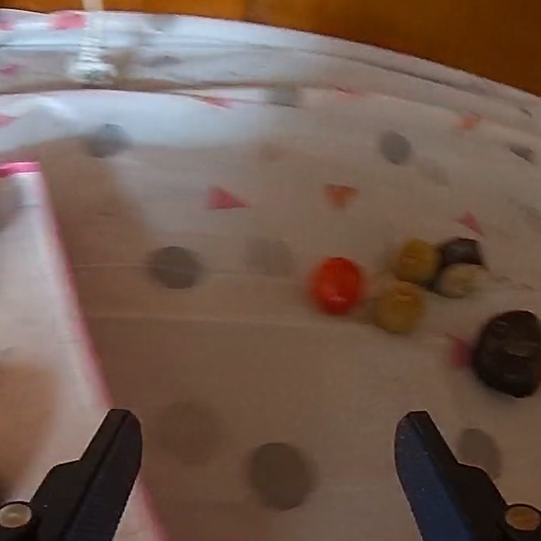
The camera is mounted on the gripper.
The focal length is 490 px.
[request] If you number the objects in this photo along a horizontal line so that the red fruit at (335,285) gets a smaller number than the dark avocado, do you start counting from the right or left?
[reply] Left
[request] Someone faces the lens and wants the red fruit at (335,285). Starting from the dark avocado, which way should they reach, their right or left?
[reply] Right
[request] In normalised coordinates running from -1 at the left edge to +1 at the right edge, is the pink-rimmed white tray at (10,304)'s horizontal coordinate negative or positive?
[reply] Negative
